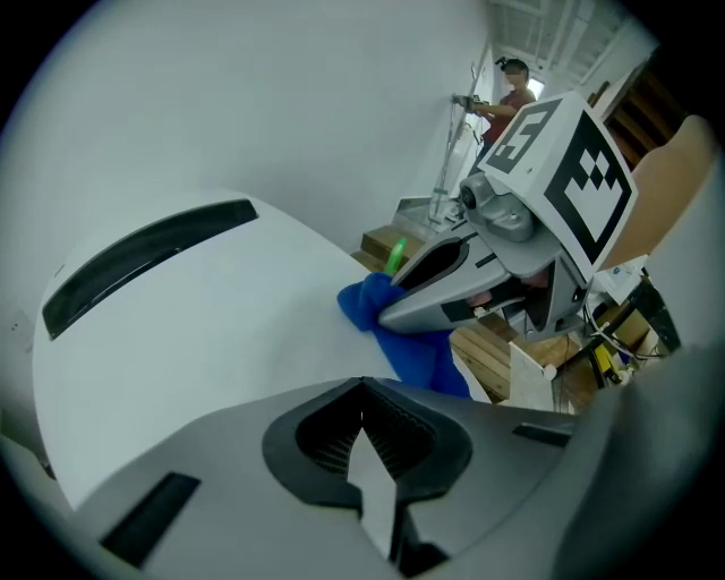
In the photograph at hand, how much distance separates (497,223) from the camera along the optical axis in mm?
82

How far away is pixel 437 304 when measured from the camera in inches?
3.97

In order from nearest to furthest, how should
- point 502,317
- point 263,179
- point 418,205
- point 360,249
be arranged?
point 263,179, point 502,317, point 360,249, point 418,205

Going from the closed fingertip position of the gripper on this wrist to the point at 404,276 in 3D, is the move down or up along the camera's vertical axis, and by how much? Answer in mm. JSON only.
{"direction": "up", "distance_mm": 67}

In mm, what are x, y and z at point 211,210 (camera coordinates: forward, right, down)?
(165, -194, -105)

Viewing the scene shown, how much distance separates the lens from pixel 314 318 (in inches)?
5.91

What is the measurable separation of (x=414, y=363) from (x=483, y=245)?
0.103 m

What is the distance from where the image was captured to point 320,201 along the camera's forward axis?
57.4 cm

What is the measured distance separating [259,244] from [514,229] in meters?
0.237

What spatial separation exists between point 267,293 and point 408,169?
114.4 centimetres

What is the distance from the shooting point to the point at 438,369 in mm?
132

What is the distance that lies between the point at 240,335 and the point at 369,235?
96.4 centimetres

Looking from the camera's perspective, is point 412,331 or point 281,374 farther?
point 412,331

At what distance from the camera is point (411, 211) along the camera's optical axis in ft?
4.271

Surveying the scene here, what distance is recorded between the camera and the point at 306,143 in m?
0.389

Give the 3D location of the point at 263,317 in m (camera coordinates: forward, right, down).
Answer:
(0.133, -0.084, 0.022)

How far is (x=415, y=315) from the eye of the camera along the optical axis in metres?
0.116

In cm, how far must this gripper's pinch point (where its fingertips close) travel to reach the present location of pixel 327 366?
3.9

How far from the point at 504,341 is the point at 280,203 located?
116.8cm

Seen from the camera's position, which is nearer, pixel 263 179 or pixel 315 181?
pixel 263 179

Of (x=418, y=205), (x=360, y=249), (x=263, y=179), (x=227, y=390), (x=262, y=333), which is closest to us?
(x=227, y=390)

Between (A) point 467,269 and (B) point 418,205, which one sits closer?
(A) point 467,269

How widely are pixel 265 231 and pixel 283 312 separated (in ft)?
0.421

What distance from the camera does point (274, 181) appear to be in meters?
0.393

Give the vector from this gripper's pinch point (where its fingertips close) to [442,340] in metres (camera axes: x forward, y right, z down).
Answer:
(0.025, 0.060, -0.012)

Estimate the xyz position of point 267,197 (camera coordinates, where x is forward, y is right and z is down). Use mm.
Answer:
(404, -261, -261)

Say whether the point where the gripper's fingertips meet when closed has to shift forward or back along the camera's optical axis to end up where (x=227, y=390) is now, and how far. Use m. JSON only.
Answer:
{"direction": "back", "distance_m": 0.022}
